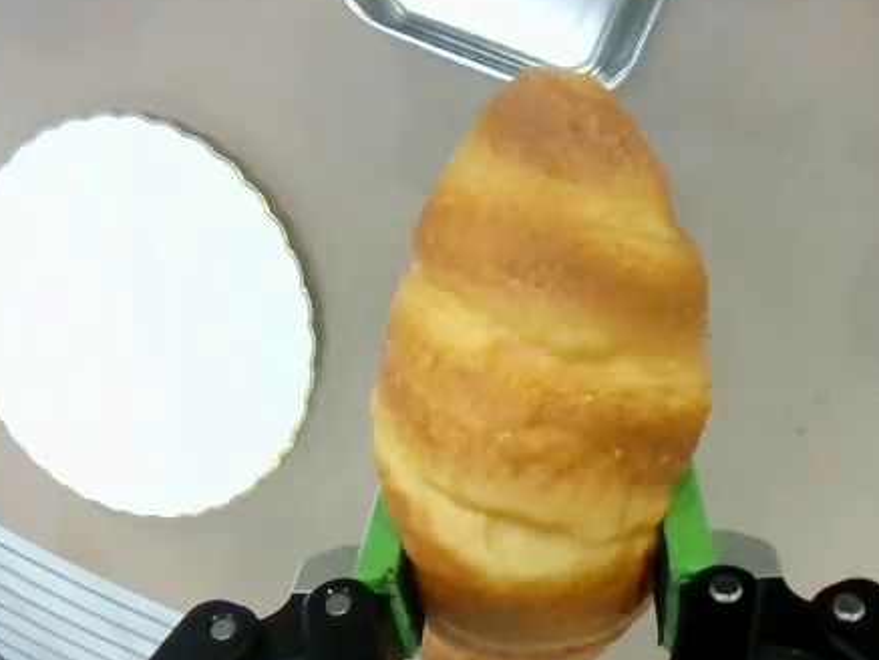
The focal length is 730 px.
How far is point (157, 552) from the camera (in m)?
0.400
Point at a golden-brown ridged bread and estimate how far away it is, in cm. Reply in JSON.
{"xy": [544, 395], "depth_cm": 10.3}
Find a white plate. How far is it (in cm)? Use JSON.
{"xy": [137, 314], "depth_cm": 34.5}
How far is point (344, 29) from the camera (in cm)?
31.5
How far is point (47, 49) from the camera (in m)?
0.308
